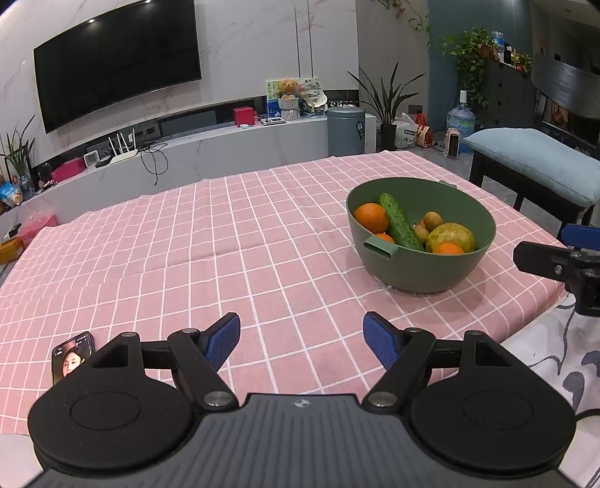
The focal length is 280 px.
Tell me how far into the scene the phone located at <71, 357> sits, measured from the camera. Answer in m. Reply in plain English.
Depth: 0.233 meters.

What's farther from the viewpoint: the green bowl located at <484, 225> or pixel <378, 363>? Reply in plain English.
That would be the green bowl located at <484, 225>.

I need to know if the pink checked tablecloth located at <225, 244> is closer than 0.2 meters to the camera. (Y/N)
N

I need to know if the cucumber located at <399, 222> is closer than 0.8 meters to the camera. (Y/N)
Y

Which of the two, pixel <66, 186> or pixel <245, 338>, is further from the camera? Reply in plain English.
Pixel <66, 186> is the farther one.

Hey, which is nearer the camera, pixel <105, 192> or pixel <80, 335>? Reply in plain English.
That's pixel <80, 335>.

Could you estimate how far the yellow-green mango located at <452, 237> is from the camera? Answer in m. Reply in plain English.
I'd estimate 0.300 meters.

